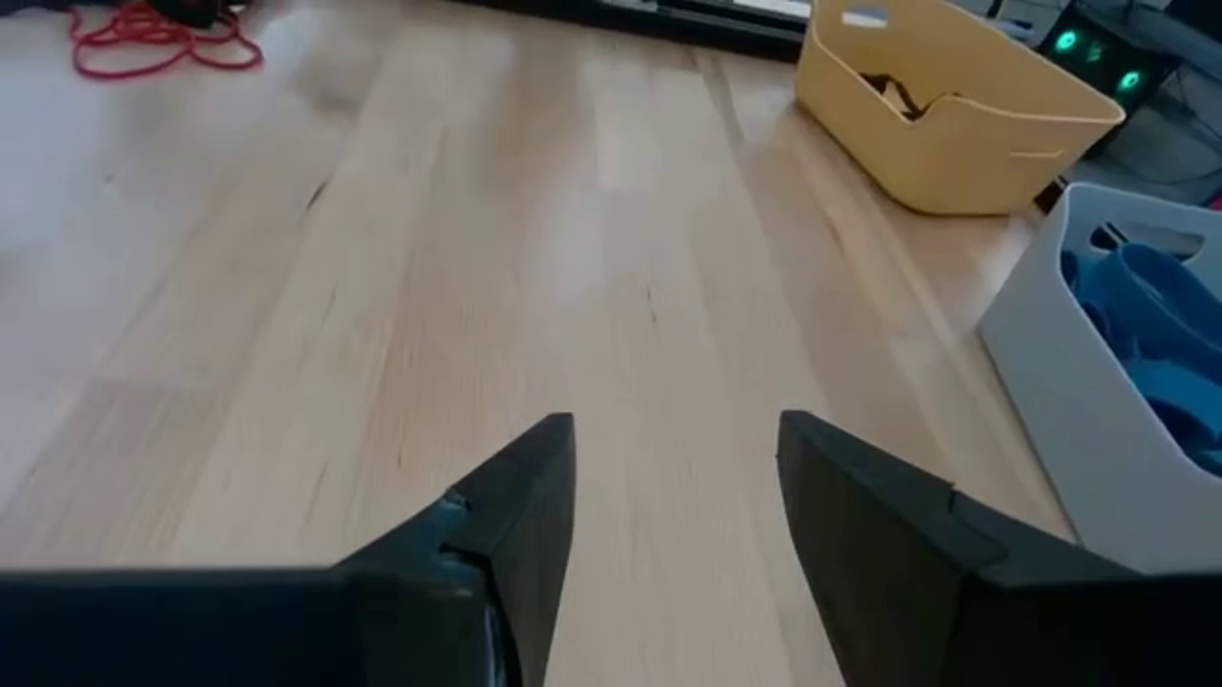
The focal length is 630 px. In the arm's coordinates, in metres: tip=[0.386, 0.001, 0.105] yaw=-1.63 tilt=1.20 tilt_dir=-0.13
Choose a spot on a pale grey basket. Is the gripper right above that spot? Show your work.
Pale grey basket: pixel (1138, 495)
Where the gripper would land: (576, 675)
Offset right in the image ≈ 0.197 m
Offset up in the image ≈ 0.062 m
Image right, in the arm's axes = (cos(yaw), sin(yaw)) = (cos(-1.63), sin(-1.63)) = (-0.059, -0.998)
Image up, in the arm's axes = (-sin(yaw), cos(yaw)) = (0.998, -0.059)
Move = offset right · image right + offset up · image up = 0.197 · (-0.059, -0.998) + 0.062 · (0.998, -0.059) = (0.050, -0.200) m
Target = tip + move = (0.386, 0.001) + (0.050, -0.200) = (0.436, -0.199) m
Distance to move = √(0.050² + (-0.200)²) = 0.206 m
Lined up (within 0.02 m)? 0.206 ≥ 0.02, so no
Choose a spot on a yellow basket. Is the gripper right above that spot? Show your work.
Yellow basket: pixel (1016, 117)
Where the gripper would land: (576, 675)
Offset right in the image ≈ 0.224 m
Offset up in the image ≈ 0.282 m
Image right, in the arm's axes = (cos(yaw), sin(yaw)) = (cos(-1.63), sin(-1.63)) = (-0.059, -0.998)
Image up, in the arm's axes = (-sin(yaw), cos(yaw)) = (0.998, -0.059)
Move = offset right · image right + offset up · image up = 0.224 · (-0.059, -0.998) + 0.282 · (0.998, -0.059) = (0.268, -0.240) m
Target = tip + move = (0.386, 0.001) + (0.268, -0.240) = (0.654, -0.239) m
Distance to move = √(0.268² + (-0.240)²) = 0.360 m
Lined up (within 0.02 m)? 0.360 ≥ 0.02, so no
